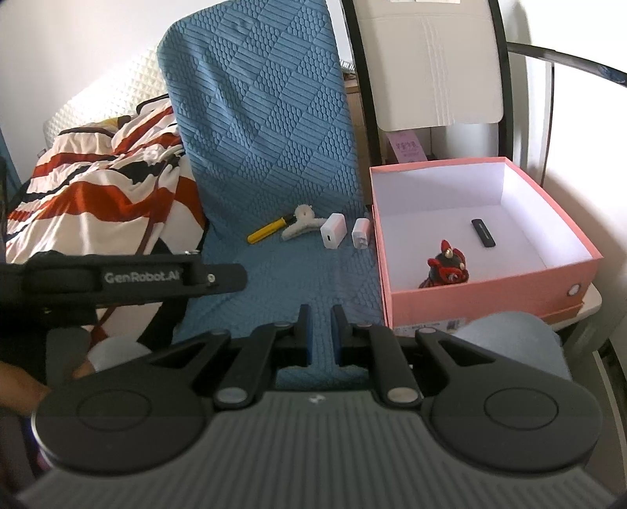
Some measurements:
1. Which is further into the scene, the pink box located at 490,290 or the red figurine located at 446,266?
red figurine
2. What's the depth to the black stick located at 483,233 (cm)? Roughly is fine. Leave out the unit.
49
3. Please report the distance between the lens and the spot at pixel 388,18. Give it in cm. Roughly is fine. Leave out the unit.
42
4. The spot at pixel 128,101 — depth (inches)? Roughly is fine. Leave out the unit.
49
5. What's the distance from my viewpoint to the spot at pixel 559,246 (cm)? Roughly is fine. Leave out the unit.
34
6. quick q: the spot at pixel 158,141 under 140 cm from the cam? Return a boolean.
True
